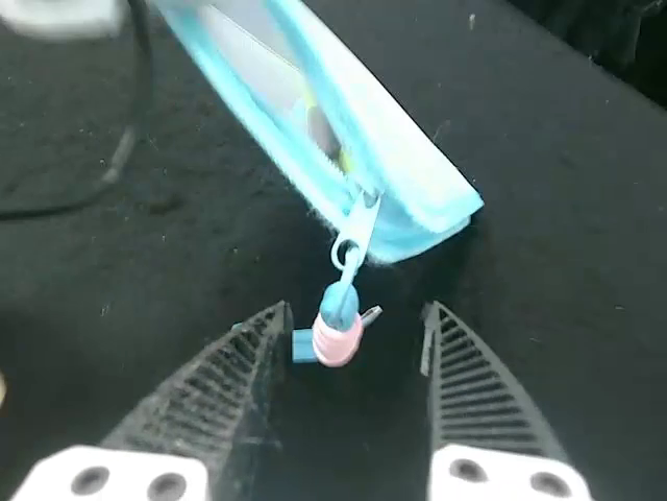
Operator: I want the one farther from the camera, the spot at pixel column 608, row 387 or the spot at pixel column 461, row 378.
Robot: spot at pixel column 608, row 387
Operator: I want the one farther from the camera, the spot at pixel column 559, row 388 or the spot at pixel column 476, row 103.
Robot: spot at pixel column 476, row 103
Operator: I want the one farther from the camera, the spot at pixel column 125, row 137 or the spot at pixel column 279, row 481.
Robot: spot at pixel column 125, row 137
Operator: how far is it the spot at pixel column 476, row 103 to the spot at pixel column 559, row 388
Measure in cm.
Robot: 22.5
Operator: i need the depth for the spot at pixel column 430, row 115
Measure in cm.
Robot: 36.5
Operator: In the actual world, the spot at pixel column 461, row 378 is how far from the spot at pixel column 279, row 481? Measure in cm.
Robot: 14.8
